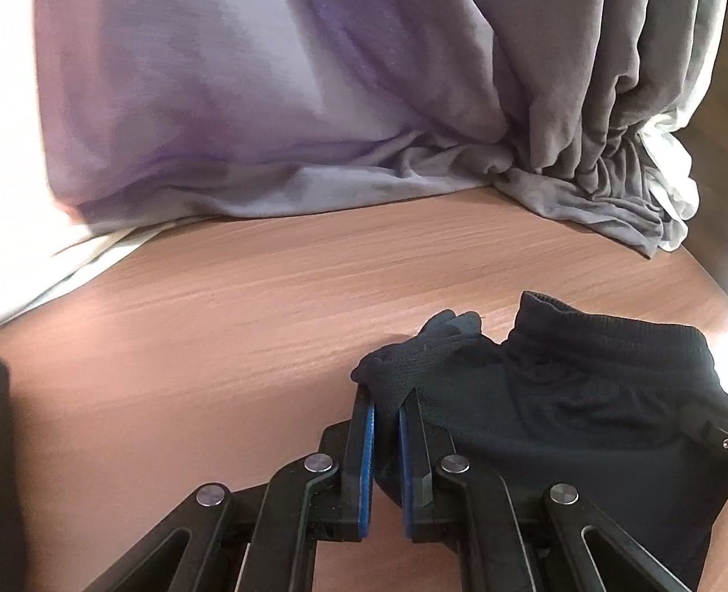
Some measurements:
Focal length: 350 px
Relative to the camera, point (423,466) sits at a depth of 7 centimetres.
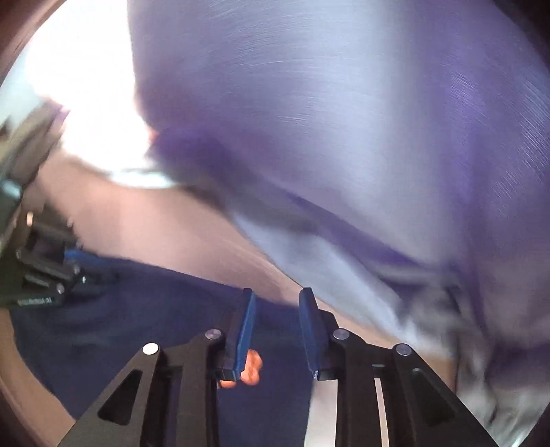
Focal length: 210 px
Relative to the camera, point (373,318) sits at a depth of 16 centimetres.
